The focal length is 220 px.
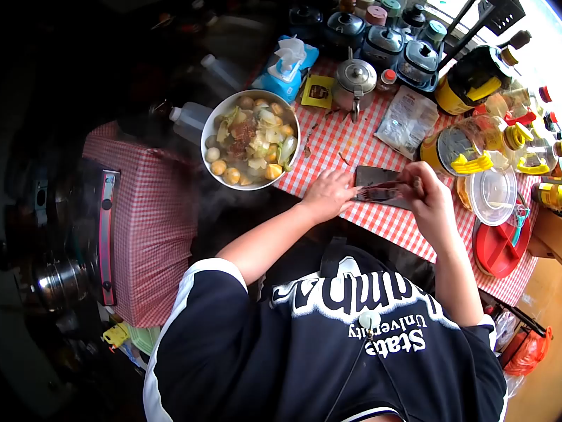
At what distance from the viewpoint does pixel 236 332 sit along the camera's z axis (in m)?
0.192

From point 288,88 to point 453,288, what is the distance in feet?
1.600

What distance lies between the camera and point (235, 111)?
1.448ft

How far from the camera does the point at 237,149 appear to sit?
43.7 cm

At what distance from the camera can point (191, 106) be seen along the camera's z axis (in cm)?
59.0

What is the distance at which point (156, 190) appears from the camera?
842mm

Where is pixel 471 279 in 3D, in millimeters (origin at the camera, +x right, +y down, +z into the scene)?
(281, 101, 215)

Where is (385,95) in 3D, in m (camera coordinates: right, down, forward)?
(0.252, -0.288, 0.430)

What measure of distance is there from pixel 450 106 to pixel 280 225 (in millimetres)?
487

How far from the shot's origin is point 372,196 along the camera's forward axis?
31.8cm

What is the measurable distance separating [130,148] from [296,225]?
791mm

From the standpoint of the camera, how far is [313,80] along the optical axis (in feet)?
1.512

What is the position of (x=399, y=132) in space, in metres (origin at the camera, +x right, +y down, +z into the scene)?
(0.273, -0.186, 0.423)

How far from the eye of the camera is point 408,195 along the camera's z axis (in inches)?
9.84

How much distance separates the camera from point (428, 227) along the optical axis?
23.1cm

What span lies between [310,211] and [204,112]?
1.542ft
